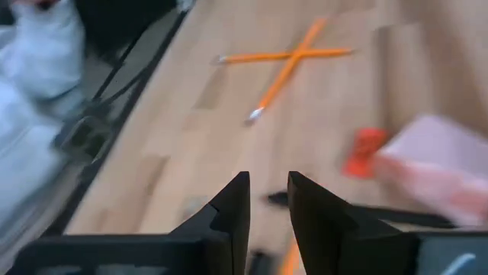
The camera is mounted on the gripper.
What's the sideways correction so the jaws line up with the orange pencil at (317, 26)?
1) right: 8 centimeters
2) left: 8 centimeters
1) right: 8 centimeters
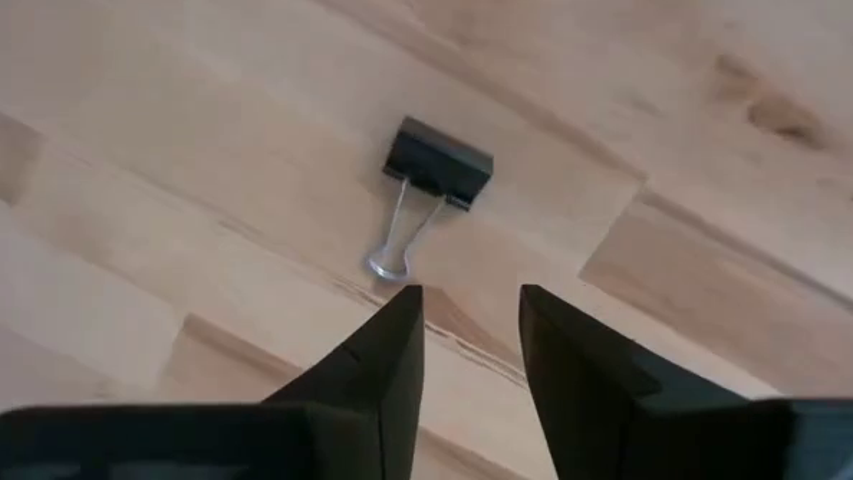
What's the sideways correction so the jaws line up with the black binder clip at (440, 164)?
Left: 1 centimeter
